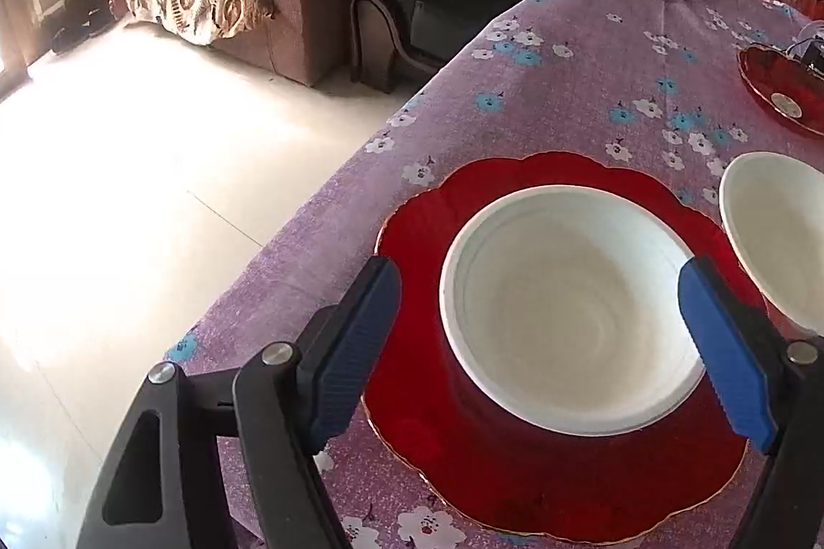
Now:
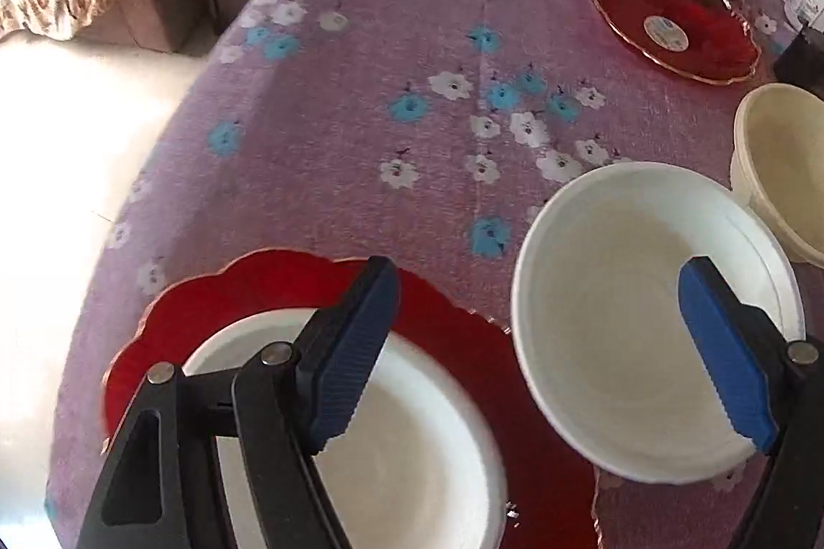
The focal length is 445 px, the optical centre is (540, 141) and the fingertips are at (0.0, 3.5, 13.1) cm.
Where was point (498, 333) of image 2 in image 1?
[712, 225]
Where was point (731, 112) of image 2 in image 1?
out of view
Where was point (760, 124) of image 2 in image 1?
out of view
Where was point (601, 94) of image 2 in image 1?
[745, 134]
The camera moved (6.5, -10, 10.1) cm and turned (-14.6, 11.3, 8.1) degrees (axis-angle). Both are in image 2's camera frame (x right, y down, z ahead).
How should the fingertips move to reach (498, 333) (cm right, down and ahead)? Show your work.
In image 1: (712, 225)
Lens distortion: small
With the camera's turn undone = (712, 225) rotated by (14.6, -11.3, -8.1) degrees = (618, 92)
Disparity in y = 92 - 333 = -241 px
Pixels from centre = 92 - 141 = -49 px
Depth = (focal length * move down - pixels from centre * move ahead) / disparity = (445 * (-10) - (-49) * 10.1) / (-241) = (-4450 - (-494.9)) / (-241) = -3955.1 / (-241) = 16.4 cm
Right of the camera: about -1.7 cm
Down from the camera: about 7.6 cm
Offset = (right, down, depth) - fingertips = (-1.7, 7.6, 16.4) - (0.0, 3.5, 13.1) = (-1.7, 4.1, 3.3) cm
If I closed now, would that point be between the fingertips? no
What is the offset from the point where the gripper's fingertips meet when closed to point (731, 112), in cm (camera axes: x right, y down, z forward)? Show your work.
In image 1: out of view, so can't triangulate
Depth by eye: about 33.3 cm
Right of the camera: about 15.3 cm
Down from the camera: about -2.4 cm
Offset = (right, down, depth) - fingertips = (15.3, -2.4, 33.3) - (0.0, 3.5, 13.1) = (15.3, -5.9, 20.2) cm
If I closed now, would that point be between the fingertips? no
